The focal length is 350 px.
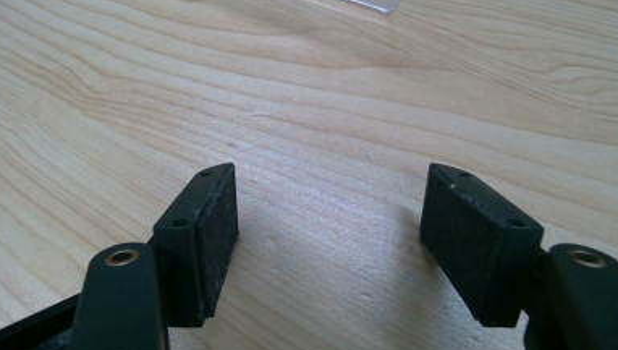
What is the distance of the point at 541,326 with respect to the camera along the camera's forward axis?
6.4 centimetres

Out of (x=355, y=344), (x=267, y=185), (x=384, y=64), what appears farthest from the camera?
(x=384, y=64)

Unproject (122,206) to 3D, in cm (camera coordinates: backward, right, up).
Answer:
(-11.5, -6.2, -1.0)

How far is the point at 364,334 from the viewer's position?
0.10 meters

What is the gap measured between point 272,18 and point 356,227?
105mm

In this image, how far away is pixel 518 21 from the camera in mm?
162

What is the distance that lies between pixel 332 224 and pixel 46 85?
0.13 metres

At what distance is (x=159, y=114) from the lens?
0.13 m

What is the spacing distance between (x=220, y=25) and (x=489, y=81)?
0.387ft

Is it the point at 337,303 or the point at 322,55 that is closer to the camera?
the point at 337,303

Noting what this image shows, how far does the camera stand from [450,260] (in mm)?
82

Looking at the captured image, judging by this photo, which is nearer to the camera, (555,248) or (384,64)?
(555,248)

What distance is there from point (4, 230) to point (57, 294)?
0.03 meters

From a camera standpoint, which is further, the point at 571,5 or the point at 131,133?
the point at 571,5

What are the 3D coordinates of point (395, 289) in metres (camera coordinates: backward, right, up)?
(-0.103, 0.025, -0.033)

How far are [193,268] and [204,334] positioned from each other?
0.131ft

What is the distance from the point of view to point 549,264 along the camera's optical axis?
64mm

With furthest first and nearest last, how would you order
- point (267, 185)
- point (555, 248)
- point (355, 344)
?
1. point (267, 185)
2. point (355, 344)
3. point (555, 248)

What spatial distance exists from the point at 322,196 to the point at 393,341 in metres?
0.05

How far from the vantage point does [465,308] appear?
102 millimetres

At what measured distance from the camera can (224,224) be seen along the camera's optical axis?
83 mm

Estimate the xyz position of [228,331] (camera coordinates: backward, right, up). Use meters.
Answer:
(-0.096, -0.022, -0.043)

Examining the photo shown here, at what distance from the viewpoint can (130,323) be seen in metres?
0.05
